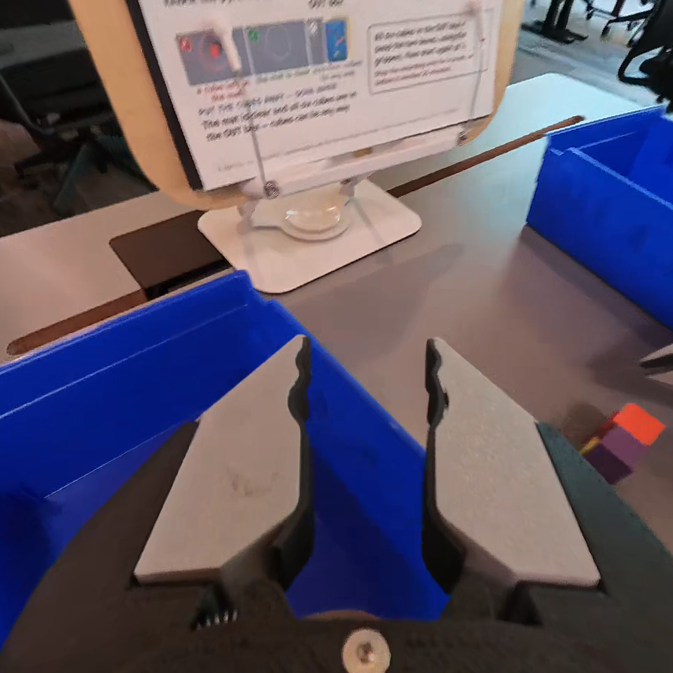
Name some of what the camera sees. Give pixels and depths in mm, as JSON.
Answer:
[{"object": "instruction sheet", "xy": [306, 29], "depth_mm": 286}, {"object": "purple cube", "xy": [620, 452], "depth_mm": 239}, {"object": "white stand", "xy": [321, 235], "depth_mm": 465}, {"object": "orange cube", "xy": [638, 423], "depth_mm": 253}]

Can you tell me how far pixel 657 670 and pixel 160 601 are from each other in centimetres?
6.9

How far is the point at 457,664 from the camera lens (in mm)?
44

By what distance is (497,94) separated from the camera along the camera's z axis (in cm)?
39.4

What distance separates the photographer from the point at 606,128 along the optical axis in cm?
47.0

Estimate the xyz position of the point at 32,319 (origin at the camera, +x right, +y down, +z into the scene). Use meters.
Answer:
(-0.269, -0.010, 0.390)

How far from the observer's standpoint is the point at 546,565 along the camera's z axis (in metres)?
0.057

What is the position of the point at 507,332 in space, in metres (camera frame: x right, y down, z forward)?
(0.169, -0.001, 0.378)

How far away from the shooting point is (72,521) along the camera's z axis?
264 millimetres

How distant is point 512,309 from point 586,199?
5.55 inches

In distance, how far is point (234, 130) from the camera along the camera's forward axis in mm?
291

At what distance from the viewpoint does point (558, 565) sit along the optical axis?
57mm

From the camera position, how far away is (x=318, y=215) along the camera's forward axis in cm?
48.7
